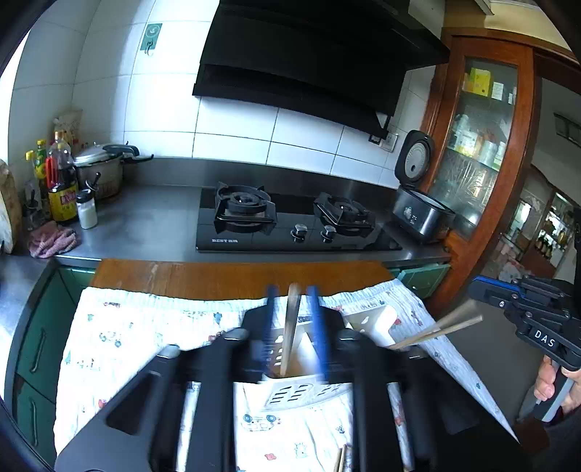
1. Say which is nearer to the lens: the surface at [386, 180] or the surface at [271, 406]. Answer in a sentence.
The nearer to the camera, of the surface at [386, 180] and the surface at [271, 406], is the surface at [271, 406].
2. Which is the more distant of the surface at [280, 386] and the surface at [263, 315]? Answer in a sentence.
Comparing the surface at [263, 315] and the surface at [280, 386], the more distant object is the surface at [280, 386].
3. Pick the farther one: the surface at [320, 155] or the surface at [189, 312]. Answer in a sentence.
Between the surface at [189, 312] and the surface at [320, 155], the one that lies farther from the camera is the surface at [320, 155].
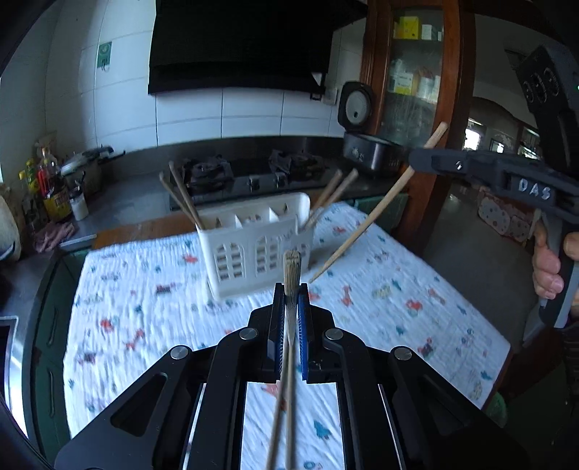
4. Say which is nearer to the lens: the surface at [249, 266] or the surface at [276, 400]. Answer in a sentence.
The nearer to the camera, of the surface at [249, 266] and the surface at [276, 400], is the surface at [276, 400].
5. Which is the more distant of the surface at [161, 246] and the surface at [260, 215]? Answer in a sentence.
Comparing the surface at [260, 215] and the surface at [161, 246], the more distant object is the surface at [161, 246].
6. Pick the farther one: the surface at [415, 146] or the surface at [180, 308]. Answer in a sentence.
Between the surface at [180, 308] and the surface at [415, 146], the one that lies farther from the camera is the surface at [415, 146].
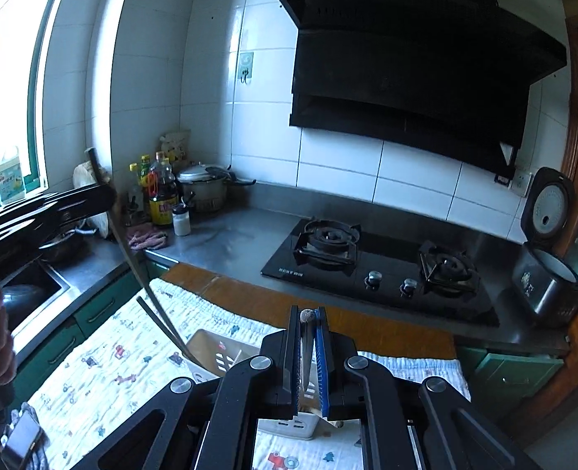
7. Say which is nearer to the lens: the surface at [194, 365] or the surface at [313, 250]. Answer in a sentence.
The nearer to the camera, of the surface at [194, 365] and the surface at [313, 250], is the surface at [194, 365].
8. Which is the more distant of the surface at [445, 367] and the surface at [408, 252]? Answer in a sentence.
Comparing the surface at [408, 252] and the surface at [445, 367], the more distant object is the surface at [408, 252].
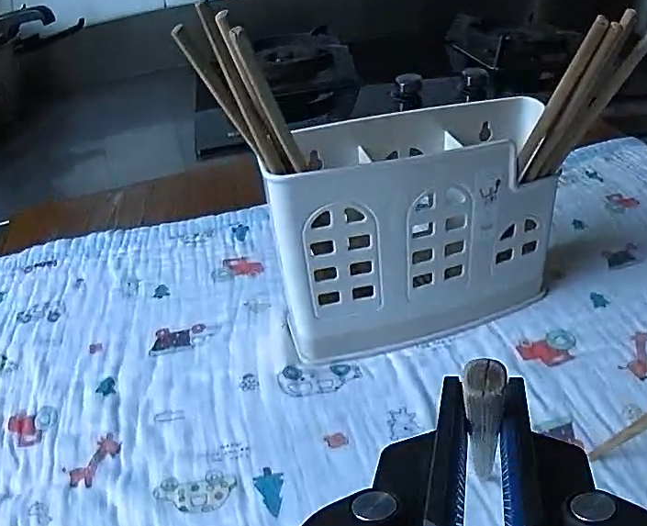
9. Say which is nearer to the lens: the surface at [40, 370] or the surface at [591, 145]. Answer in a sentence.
The nearer to the camera, of the surface at [40, 370] and the surface at [591, 145], is the surface at [40, 370].
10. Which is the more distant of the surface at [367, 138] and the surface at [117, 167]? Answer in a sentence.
Comparing the surface at [117, 167] and the surface at [367, 138], the more distant object is the surface at [117, 167].
